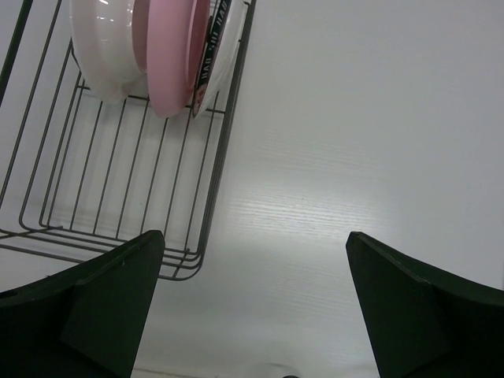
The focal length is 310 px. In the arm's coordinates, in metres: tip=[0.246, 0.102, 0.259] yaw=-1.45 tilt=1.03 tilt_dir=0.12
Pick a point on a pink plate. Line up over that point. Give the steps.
Pink plate: pixel (177, 21)
Going straight down, the gripper lands at: (254, 243)
Offset right in the picture ~ -0.063 m
Offset up in the picture ~ 0.184 m
Picture right, in the arm's axes = (cos(yaw), sin(yaw)) = (cos(-1.45), sin(-1.45)) = (0.121, -0.993)
Picture up, in the arm's axes = (-sin(yaw), cos(yaw)) = (0.993, 0.121)
Move = offset right * picture right + offset up * picture up = -0.063 * (0.121, -0.993) + 0.184 * (0.993, 0.121) = (0.175, 0.085) m
Goal = tip + move = (0.246, 0.102) + (0.175, 0.085) = (0.421, 0.187) m
Length of the move = sqrt(0.175**2 + 0.085**2) = 0.195 m
Lined up to begin with (within 0.02 m)? 0.195 >= 0.02, so no
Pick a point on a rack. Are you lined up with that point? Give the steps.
Rack: pixel (113, 172)
Going straight down, the gripper lands at: (254, 243)
Offset right in the picture ~ -0.194 m
Offset up in the picture ~ 0.097 m
Picture right, in the arm's axes = (cos(yaw), sin(yaw)) = (cos(-1.45), sin(-1.45)) = (0.121, -0.993)
Picture up, in the arm's axes = (-sin(yaw), cos(yaw)) = (0.993, 0.121)
Move = offset right * picture right + offset up * picture up = -0.194 * (0.121, -0.993) + 0.097 * (0.993, 0.121) = (0.073, 0.204) m
Goal = tip + move = (0.246, 0.102) + (0.073, 0.204) = (0.319, 0.306) m
Length of the move = sqrt(0.073**2 + 0.204**2) = 0.217 m
Lined up (within 0.02 m)? 0.217 >= 0.02, so no
